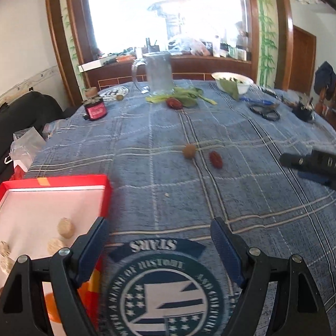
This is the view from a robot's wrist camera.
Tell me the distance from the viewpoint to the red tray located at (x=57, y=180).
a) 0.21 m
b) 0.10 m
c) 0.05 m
a
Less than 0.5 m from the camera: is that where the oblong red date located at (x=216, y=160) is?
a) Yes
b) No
a
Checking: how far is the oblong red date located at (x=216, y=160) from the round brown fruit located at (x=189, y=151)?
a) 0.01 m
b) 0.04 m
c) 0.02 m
b
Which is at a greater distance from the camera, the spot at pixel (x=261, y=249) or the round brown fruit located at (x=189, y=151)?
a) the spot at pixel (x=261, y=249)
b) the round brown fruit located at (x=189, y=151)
b
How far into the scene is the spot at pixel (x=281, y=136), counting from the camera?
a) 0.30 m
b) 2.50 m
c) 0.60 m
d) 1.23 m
a
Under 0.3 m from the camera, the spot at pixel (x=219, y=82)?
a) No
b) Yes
a
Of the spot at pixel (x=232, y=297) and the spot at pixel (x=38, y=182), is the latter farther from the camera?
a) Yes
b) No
a
